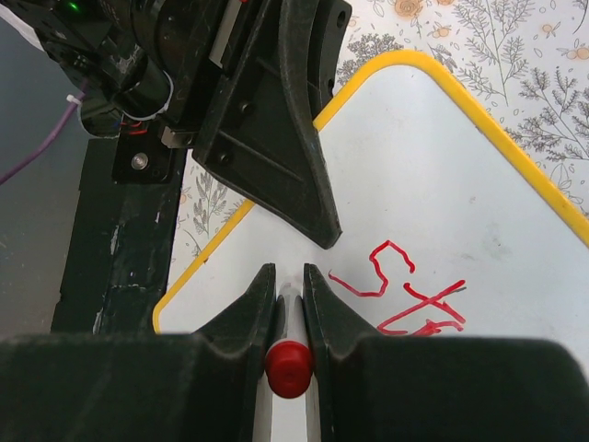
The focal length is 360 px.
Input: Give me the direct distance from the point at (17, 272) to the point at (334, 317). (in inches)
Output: 17.3
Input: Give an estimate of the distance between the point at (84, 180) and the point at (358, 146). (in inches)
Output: 14.3
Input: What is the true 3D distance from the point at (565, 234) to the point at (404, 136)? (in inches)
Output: 2.8
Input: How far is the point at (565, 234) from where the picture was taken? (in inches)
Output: 5.3
